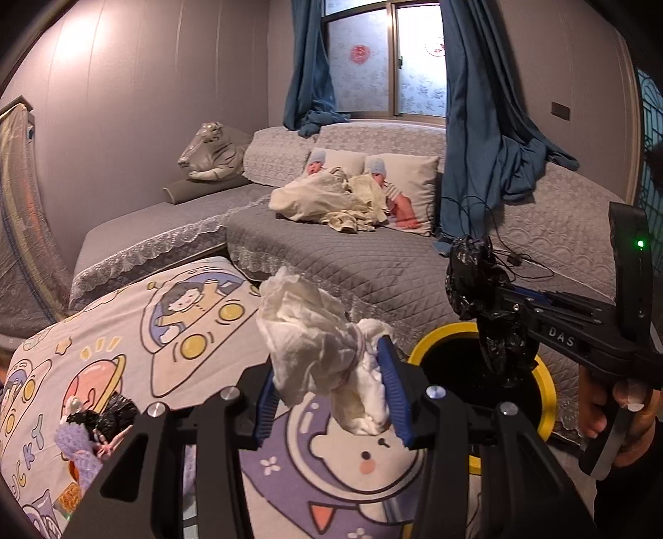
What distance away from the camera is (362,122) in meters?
1.37

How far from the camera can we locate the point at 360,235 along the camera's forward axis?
1000 mm

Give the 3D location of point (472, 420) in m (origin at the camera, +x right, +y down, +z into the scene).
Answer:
(0.043, 0.043, 0.061)

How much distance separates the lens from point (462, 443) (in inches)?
1.94

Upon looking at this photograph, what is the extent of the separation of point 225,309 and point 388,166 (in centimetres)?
101.8

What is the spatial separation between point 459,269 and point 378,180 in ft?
3.44

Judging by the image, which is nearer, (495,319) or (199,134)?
(495,319)

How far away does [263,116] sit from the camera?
2115 millimetres

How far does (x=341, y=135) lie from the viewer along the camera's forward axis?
1413 millimetres

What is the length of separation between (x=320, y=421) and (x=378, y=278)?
0.57 m

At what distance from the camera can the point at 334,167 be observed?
1160mm

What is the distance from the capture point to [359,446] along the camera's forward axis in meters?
0.22

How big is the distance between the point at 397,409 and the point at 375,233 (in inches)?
39.51

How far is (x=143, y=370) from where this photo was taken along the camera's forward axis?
0.925 feet

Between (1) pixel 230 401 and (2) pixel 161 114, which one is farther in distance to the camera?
(2) pixel 161 114

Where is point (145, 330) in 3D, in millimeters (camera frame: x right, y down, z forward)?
(-324, 84, 349)

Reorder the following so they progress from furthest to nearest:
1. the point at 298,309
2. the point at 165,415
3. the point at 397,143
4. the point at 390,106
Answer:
the point at 390,106 → the point at 397,143 → the point at 298,309 → the point at 165,415

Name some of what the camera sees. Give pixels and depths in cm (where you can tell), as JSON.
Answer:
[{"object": "cartoon-print table cover", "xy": [187, 331], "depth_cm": 35.3}, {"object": "black scrap", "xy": [110, 417]}, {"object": "yellow-rimmed bin", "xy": [542, 388]}, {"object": "crumpled white tissue wad", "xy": [319, 344], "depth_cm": 9.3}]
